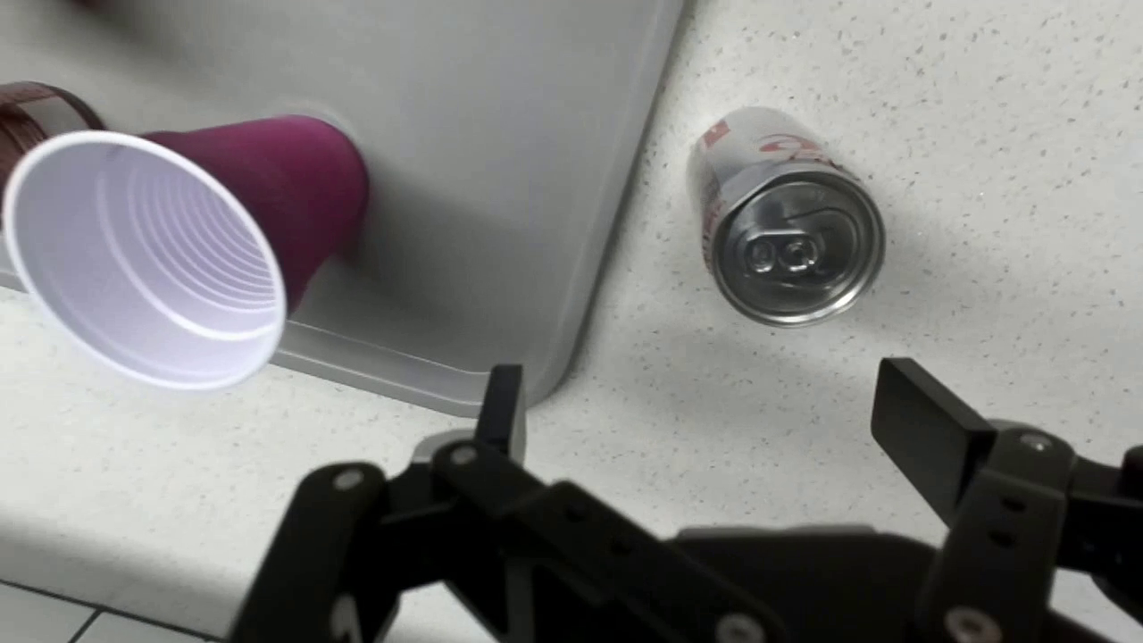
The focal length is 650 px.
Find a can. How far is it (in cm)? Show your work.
Pixel: (788, 208)
Edges: (716, 281), (835, 162)
Apparent size = √((835 − 716)² + (281 − 162)²) = 168 px
True size ≈ 4.9 cm
Depth = focal length × true size / apparent size = 650 × 4.9 / 168 = 19.0 cm
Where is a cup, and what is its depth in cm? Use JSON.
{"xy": [176, 229], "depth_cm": 25.9}
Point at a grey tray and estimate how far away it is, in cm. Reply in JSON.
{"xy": [486, 92], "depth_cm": 29.4}
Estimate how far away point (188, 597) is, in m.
0.48
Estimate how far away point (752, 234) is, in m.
0.20
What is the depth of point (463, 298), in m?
0.34
